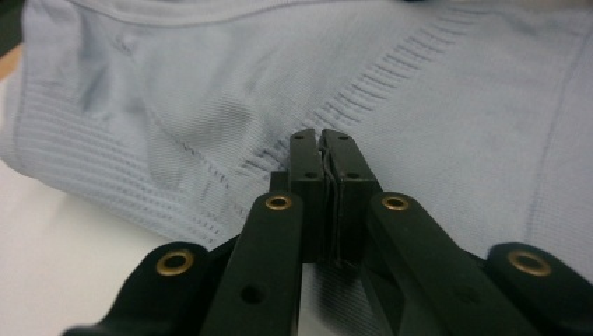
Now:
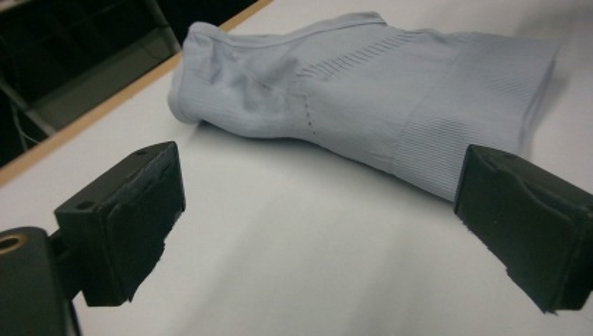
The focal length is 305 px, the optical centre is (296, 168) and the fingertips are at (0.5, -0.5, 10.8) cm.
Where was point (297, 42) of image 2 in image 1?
[244, 26]
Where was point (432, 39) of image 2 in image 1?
[510, 29]
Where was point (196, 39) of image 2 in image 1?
[46, 8]
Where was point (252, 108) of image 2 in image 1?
[167, 188]
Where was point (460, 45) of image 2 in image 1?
[574, 41]
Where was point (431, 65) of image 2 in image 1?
[517, 92]
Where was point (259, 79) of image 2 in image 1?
[170, 127]
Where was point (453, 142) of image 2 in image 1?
out of view
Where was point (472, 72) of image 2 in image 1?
out of view
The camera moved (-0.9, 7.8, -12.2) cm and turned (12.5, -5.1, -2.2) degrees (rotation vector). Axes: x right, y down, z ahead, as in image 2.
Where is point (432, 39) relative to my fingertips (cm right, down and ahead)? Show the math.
In image 1: (510, 29)
Lens distortion: small
Without the rotation = (510, 29) rotated by (-12.5, 5.1, 2.2) degrees = (540, 105)
Disparity in x = 540 - 432 = 108 px
Pixels from centre = 540 - 296 = 244 px
Depth = (focal length × move right - pixels from centre × move ahead) / disparity = (305 × (-0.9) - 244 × (-12.2)) / 108 = (-274.5 - (-2976.8)) / 108 = 2702.3 / 108 = 25.0 cm
Right of the camera = (x - centre x) × depth / focal length = (432 - 296) × 25.0 / 305 = 11.1 cm
Down from the camera = (y - centre y) × depth / focal length = (39 - 168) × 25.0 / 305 = -10.6 cm
From the fingertips = (right, down, depth) - fingertips = (11.1, -10.6, 25.0) - (0.5, -0.5, 10.8) = (10.6, -10.1, 14.2) cm
Is that point where the fingertips would close? no
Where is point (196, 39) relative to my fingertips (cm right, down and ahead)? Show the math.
In image 1: (46, 8)
Lens distortion: small
Without the rotation = (46, 8) rotated by (-12.5, 5.1, 2.2) degrees = (110, 85)
Disparity in x = 110 - 196 = -86 px
Pixels from centre = 110 - 296 = -186 px
Depth = (focal length × move right - pixels from centre × move ahead) / disparity = (305 × (-0.9) - (-186) × (-12.2)) / (-86) = (-274.5 - 2269.2) / (-86) = -2543.7 / (-86) = 29.6 cm
Right of the camera = (x - centre x) × depth / focal length = (196 - 296) × 29.6 / 305 = -9.7 cm
Down from the camera = (y - centre y) × depth / focal length = (39 - 168) × 29.6 / 305 = -12.5 cm
From the fingertips = (right, down, depth) - fingertips = (-9.7, -12.5, 29.6) - (0.5, -0.5, 10.8) = (-10.2, -12.0, 18.8) cm
Is that point where the fingertips would close? no
